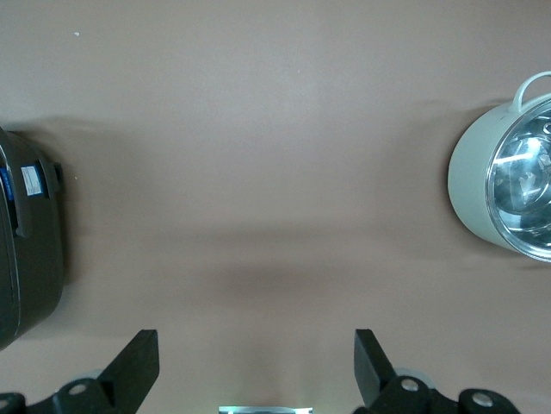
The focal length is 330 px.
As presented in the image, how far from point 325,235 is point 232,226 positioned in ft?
0.563

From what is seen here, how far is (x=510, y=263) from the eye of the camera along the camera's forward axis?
0.618 m

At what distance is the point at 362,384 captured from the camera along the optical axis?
0.133m

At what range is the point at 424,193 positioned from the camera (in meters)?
0.598

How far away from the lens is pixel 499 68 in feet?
1.828

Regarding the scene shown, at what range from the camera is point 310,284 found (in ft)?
2.077

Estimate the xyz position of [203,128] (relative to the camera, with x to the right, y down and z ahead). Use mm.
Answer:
(-131, -145, 585)

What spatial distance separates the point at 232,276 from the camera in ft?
2.078

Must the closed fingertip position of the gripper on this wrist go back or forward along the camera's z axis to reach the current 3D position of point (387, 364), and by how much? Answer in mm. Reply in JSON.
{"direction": "back", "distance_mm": 47}

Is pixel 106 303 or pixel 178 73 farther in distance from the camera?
pixel 106 303

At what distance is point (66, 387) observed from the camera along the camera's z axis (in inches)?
4.10

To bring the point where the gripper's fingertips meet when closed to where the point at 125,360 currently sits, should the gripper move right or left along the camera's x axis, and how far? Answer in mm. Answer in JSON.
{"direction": "left", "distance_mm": 47}

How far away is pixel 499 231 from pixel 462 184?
0.306 feet

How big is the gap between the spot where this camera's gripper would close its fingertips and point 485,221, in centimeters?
45.8

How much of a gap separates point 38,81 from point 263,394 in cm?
72.2

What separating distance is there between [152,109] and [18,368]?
1.960ft

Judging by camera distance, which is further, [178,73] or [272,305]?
[272,305]

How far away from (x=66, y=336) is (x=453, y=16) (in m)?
0.923

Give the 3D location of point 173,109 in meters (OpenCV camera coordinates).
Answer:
(-0.183, -0.177, 0.581)

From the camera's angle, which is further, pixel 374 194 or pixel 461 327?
pixel 461 327

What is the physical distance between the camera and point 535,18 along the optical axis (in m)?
0.543

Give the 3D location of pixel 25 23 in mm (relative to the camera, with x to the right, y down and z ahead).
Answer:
(-427, -315, 561)

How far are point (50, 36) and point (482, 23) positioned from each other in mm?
725

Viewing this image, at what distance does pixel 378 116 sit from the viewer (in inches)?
22.66

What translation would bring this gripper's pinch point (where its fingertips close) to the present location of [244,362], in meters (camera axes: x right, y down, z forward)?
(-0.058, 0.242, 0.502)
